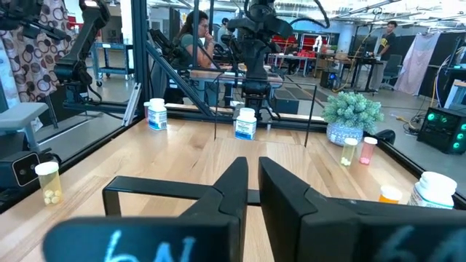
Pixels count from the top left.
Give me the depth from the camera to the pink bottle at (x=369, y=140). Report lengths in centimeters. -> 54.3 centimeters.
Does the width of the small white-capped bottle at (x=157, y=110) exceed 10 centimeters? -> No.
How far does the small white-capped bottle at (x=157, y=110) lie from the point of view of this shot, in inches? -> 26.1 inches.
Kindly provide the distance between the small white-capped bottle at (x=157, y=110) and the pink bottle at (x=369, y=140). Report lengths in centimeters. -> 54.8 centimeters.
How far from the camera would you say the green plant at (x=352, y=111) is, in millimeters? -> 599 millimeters.
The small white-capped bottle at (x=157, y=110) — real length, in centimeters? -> 9.0 centimeters.
